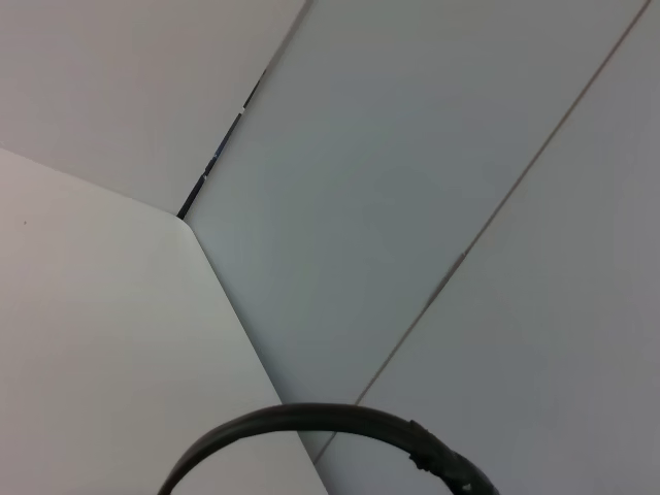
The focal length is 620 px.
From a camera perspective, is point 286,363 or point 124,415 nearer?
point 124,415

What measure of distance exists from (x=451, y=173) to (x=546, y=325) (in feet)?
0.491

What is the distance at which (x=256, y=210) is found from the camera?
0.684 metres

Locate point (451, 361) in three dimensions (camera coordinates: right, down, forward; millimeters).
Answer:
(81, 80, 445)

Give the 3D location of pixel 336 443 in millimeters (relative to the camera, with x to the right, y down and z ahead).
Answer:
(0, 156, 500)

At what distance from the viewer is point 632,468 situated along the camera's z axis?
34.2 centimetres

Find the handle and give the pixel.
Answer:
(308, 417)

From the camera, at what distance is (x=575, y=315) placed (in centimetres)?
38.9

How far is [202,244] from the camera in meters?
0.745

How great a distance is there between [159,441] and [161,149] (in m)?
0.414

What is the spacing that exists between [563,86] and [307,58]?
0.331 meters

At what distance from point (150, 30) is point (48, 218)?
22.5cm

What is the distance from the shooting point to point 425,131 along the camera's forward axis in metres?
0.528

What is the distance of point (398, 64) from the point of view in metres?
0.579

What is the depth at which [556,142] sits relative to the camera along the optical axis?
0.434 metres

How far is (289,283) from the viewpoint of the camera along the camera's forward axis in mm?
604

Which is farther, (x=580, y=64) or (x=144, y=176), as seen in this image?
(x=144, y=176)
